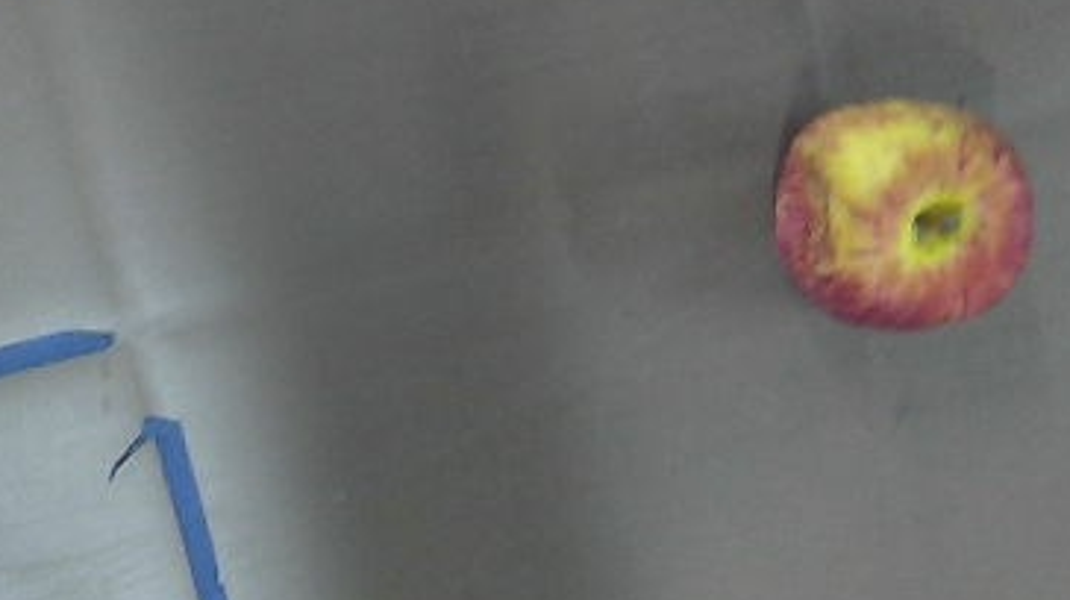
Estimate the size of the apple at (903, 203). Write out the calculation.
Real size ≈ 6.6 cm
Opposite edges: (903, 101), (903, 327)
Apparent size = 327 - 101 = 226 px
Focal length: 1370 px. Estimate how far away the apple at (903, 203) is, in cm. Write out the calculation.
Distance from the camera = focal length * real size / apparent size = 1370 * 6.6 / 226 = 40.0 cm
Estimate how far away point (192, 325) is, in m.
0.45
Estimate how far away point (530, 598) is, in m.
0.48
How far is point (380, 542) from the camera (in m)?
0.47
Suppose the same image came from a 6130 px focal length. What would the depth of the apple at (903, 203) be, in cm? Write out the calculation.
Distance from the camera = focal length * real size / apparent size = 6130 * 6.6 / 226 = 179.0 cm
